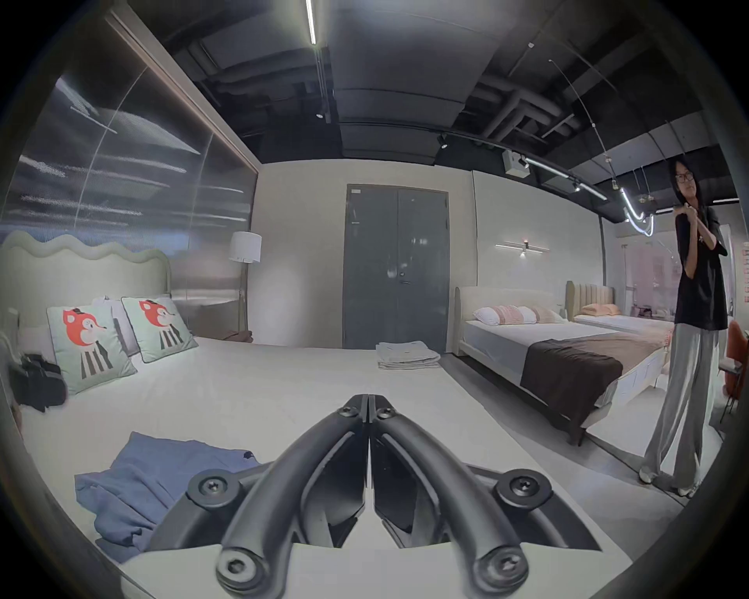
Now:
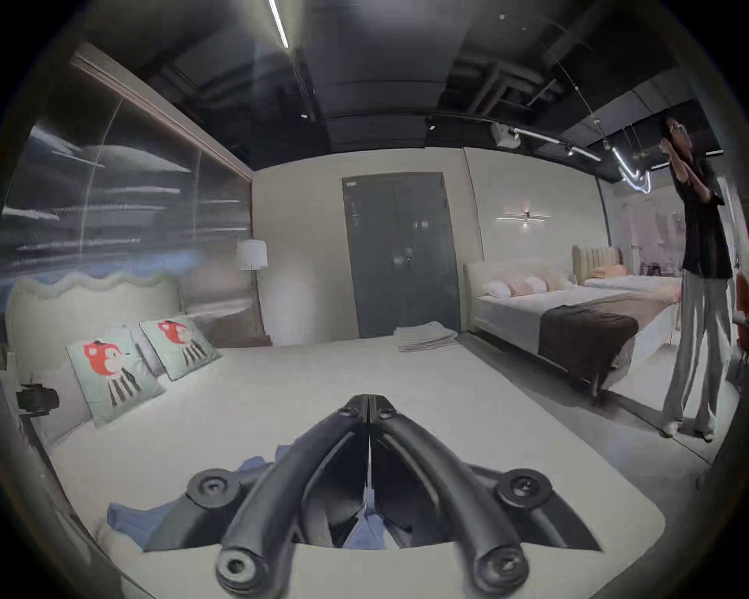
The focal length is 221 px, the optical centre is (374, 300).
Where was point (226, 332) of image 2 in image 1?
[208, 321]
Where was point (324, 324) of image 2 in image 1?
[308, 328]
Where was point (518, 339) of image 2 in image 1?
[501, 367]
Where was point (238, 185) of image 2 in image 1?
[244, 175]
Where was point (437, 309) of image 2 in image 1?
[424, 327]
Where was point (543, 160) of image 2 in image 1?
[549, 192]
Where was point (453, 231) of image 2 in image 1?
[450, 252]
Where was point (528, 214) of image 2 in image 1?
[527, 245]
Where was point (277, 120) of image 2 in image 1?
[293, 117]
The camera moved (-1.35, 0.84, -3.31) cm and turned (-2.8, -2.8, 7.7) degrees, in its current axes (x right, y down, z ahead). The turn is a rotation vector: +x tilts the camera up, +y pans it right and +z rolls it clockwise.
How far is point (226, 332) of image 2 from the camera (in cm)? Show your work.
Match in image 1: (208, 321)
Lens distortion: too large to triangulate
Estimated depth ≈ 204.1 cm
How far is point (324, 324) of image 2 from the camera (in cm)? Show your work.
Match in image 1: (308, 328)
Lens distortion: small
Without the rotation = (308, 328) rotated by (2.8, 2.8, -7.7) degrees = (323, 325)
Parallax in x = 323 − 324 = -1 px, too small to triangulate
Estimated depth ≈ 295.4 cm
